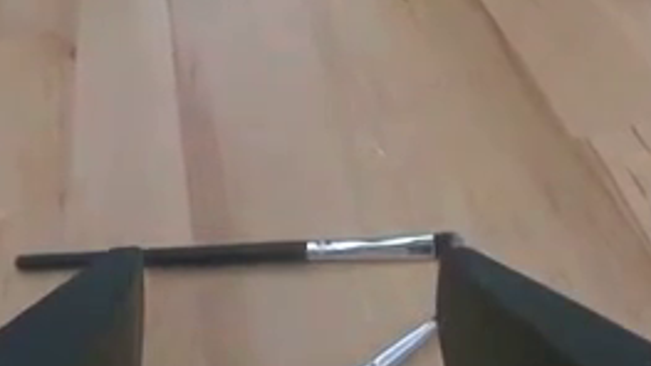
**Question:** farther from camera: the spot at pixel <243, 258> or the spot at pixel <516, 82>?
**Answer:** spot at pixel <516, 82>

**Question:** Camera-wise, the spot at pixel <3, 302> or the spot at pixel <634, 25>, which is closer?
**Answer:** spot at pixel <3, 302>

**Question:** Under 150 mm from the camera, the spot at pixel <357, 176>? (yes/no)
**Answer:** No.

